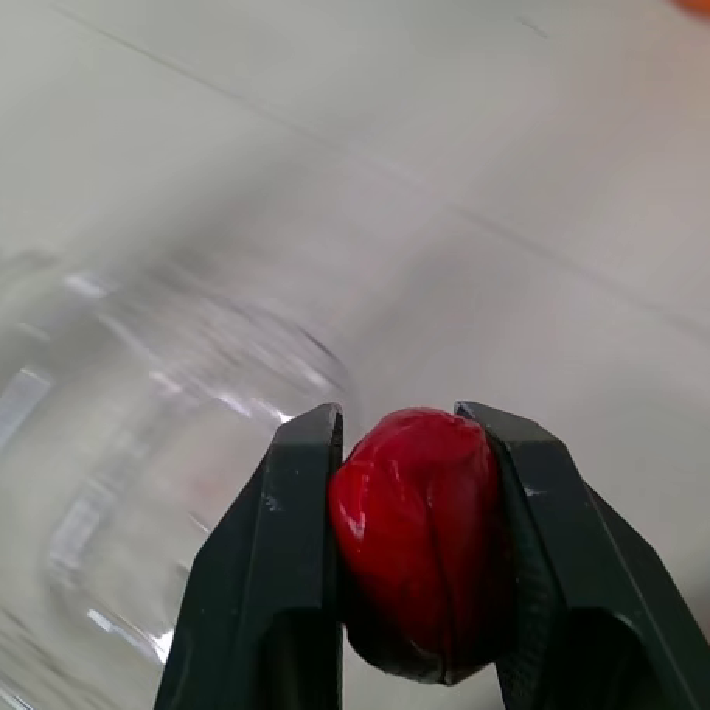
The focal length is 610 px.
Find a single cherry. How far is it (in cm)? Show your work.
Location: (414, 536)
Endpoints: (409, 408), (439, 682)
Span in pixels = √((439 − 409)² + (682 − 408)²) = 276 px
True span ≈ 3.1 cm
Distance from the camera = focal length × true span / span in pixels = 610 × 3.1 / 276 = 6.9 cm
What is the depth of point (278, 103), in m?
0.43
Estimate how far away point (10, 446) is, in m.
0.33
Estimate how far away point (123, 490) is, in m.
0.30
